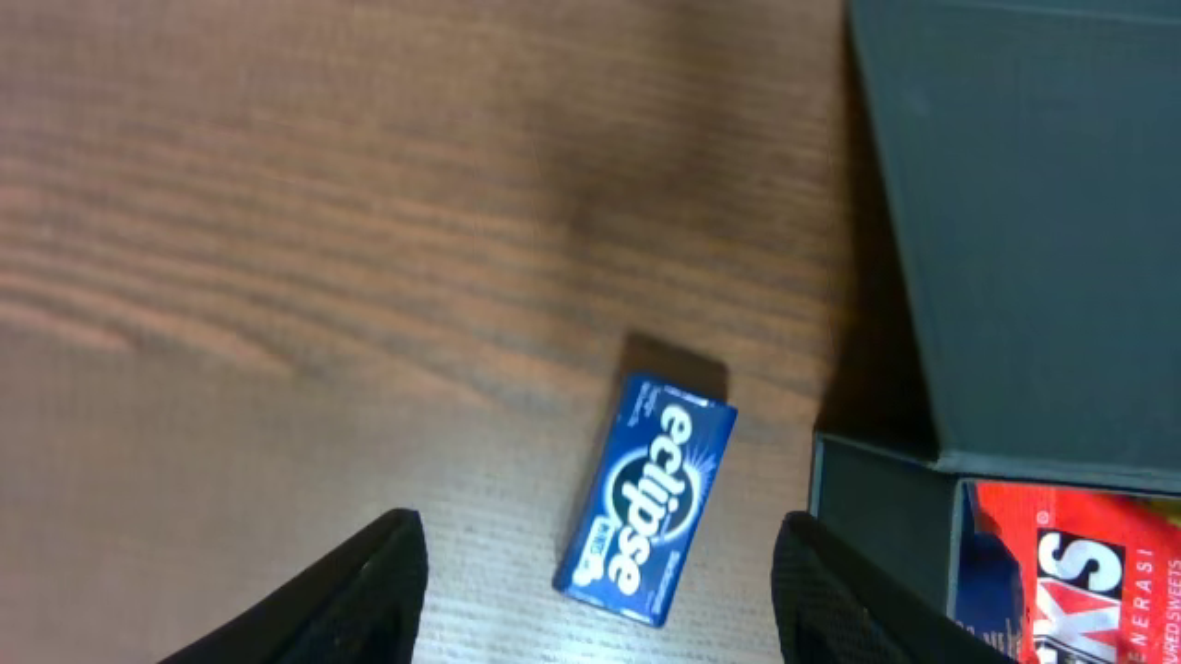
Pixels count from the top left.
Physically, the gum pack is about 7.5 centimetres in length.
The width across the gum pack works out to 3.7 centimetres.
